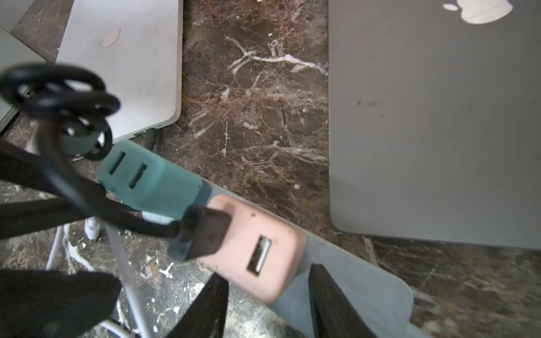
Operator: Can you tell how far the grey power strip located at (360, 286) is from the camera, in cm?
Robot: The depth is 9.6 cm.
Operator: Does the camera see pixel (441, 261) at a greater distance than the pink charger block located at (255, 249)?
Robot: yep
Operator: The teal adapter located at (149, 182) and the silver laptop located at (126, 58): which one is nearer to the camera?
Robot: The teal adapter sits closer.
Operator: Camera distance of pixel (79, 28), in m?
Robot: The depth is 0.287 m.
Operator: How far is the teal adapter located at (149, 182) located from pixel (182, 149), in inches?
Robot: That's roughly 4.1 in.
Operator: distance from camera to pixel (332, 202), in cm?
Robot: Its depth is about 12.4 cm.
